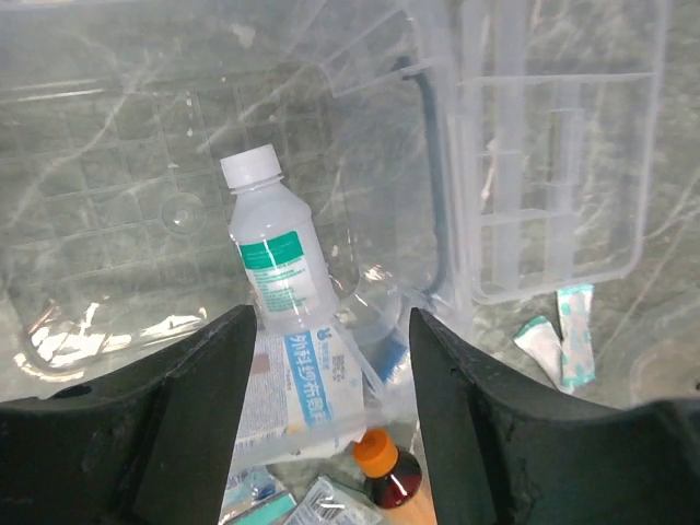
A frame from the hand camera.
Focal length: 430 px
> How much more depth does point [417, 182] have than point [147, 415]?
20.8 cm
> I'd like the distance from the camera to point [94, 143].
22.4 cm
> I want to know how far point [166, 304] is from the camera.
25.4 cm
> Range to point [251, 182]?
21.6 cm
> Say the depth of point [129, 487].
7.2 cm
